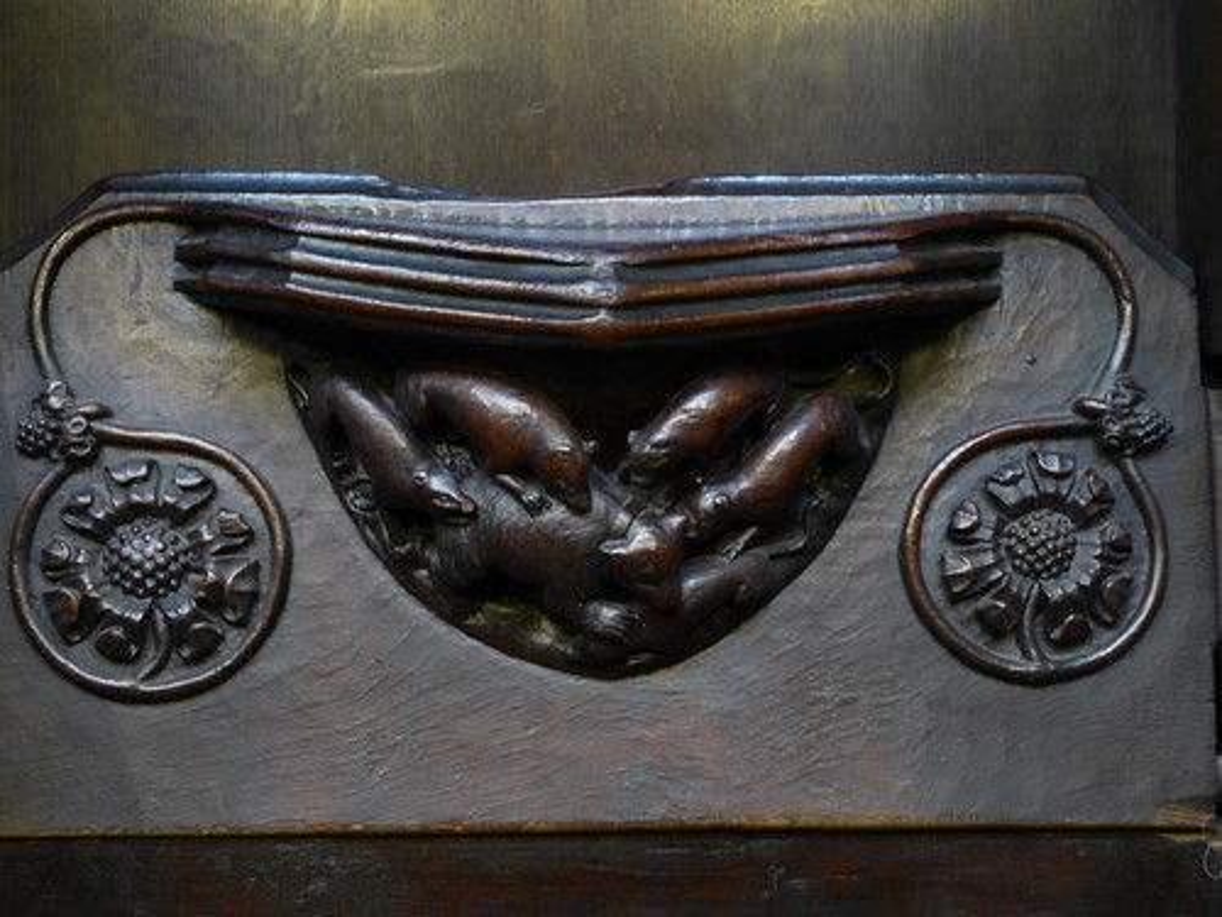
Question: How far is the flower carving in roundel seen at (150, 568) located from the carved animal figure seen at (565, 556)? Use a full sentence.
Answer: The distance separating the flower carving in roundel seen at (150, 568) and the carved animal figure seen at (565, 556) is roughly 0.22 metres.

Question: please estimate depth for pixel (824, 331)
Use a full sentence.
Answer: Relative to the camera, pixel (824, 331) sits at a depth of 1.50 metres.

Question: How far off is the flower carving in roundel seen at (150, 568) from whoever took this picture? Use a full sentence.
Answer: From where the picture was taken, the flower carving in roundel seen at (150, 568) is about 1.51 metres away.

Question: Tell me the distance from the viewpoint to the carved animal figure seen at (565, 556). Use a full sentence.
Answer: The distance from the camera to the carved animal figure seen at (565, 556) is 1.48 metres.

Question: For this image, determine the depth of pixel (230, 360). Use a full sentence.
Answer: Pixel (230, 360) has a depth from the camera of 1.52 metres.

Question: 2 metres: is pixel (81, 394) farther than that from the camera?
Answer: No

Question: What is the depth value of pixel (455, 336)? Use a full sentence.
Answer: The distance between the lens and pixel (455, 336) is 1.47 metres.

